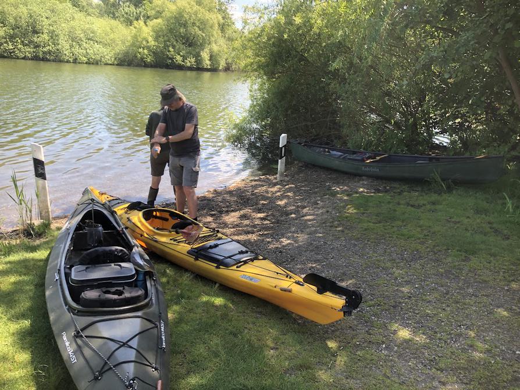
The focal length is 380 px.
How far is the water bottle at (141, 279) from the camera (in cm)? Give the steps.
Edges: (140, 270), (141, 288)
Real size: about 18.6 cm
Apparent size = sqrt((141 - 140)^2 + (288 - 270)^2) = 18 px
Depth = focal length * real size / apparent size = 380 * 18.6 / 18 = 392.7 cm
